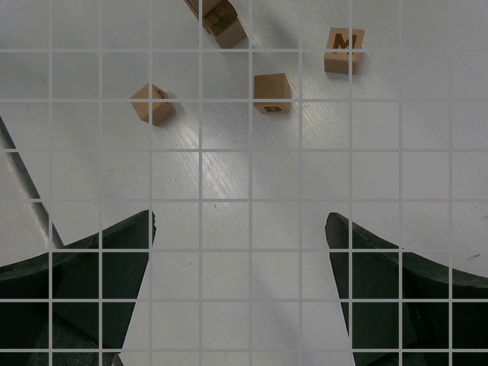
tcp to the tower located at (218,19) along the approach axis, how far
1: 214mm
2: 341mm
1
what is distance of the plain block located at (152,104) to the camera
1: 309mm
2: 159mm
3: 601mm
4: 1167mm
1
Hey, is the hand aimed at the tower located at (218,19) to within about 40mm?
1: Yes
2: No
1
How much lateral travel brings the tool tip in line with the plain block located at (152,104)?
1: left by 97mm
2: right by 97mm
1
